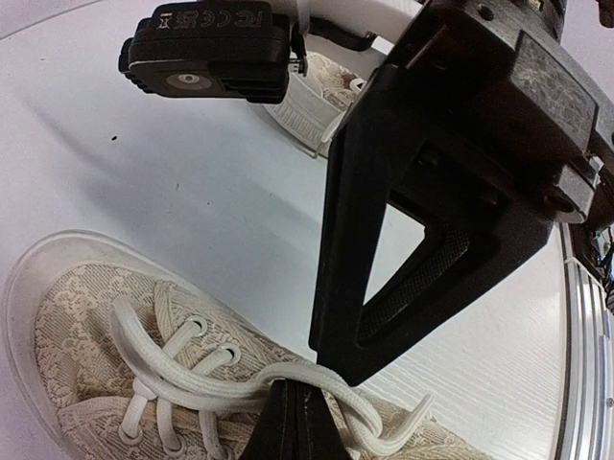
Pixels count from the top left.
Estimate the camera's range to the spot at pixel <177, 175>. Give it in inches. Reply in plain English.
The z-distance from the camera to the spot at pixel <177, 175> is 8.1 inches.
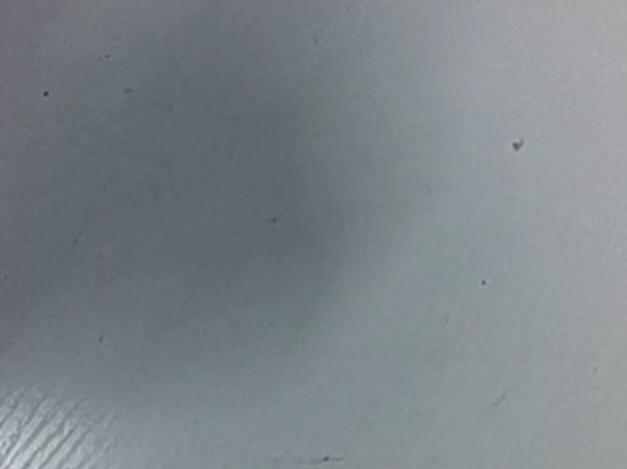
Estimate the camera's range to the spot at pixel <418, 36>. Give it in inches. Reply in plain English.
The z-distance from the camera to the spot at pixel <418, 36> is 7.8 inches.
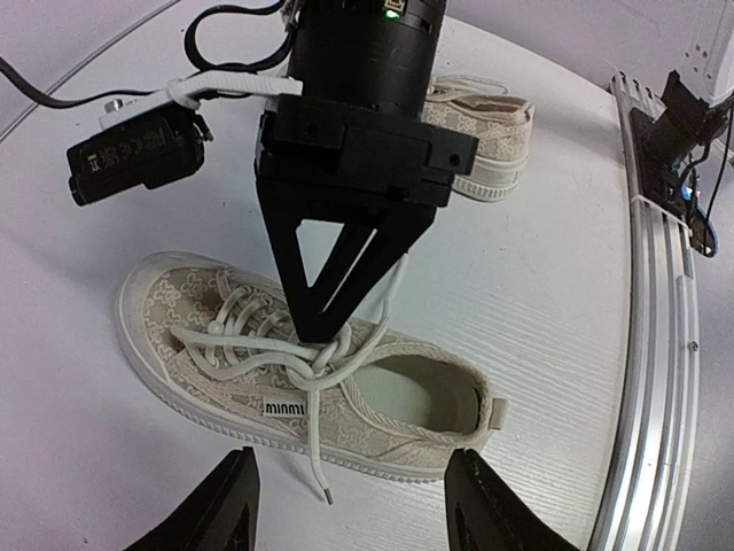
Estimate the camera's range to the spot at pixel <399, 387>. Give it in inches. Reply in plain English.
The z-distance from the camera to the spot at pixel <399, 387> is 8.4 inches.
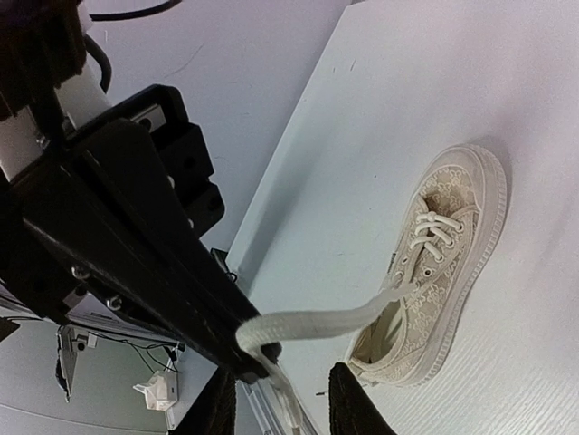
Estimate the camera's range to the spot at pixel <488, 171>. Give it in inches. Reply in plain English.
The z-distance from the camera to the spot at pixel <488, 171> is 9.2 inches.
